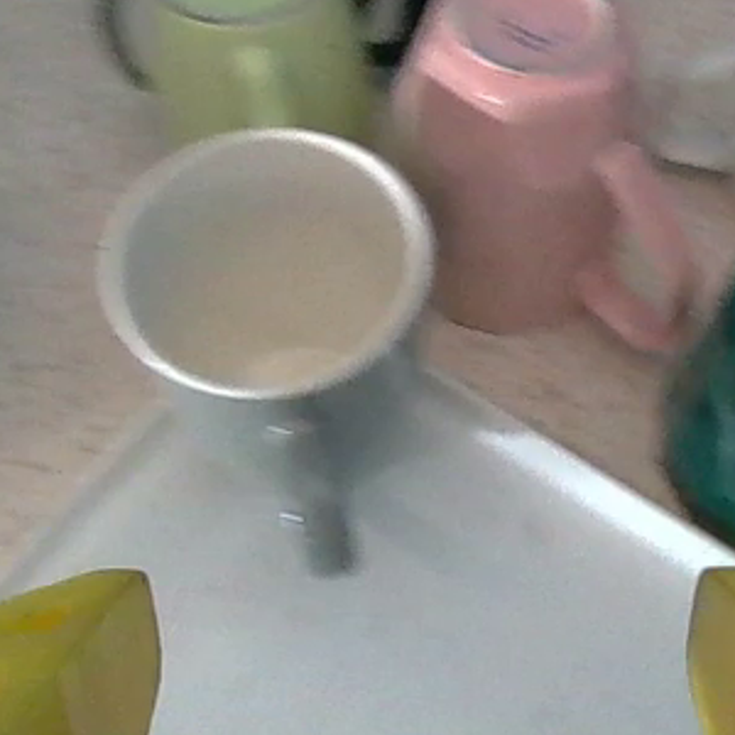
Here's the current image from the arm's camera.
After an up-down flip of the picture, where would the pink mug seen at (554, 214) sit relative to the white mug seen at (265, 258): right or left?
Right
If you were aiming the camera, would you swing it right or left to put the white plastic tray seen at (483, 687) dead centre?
Right
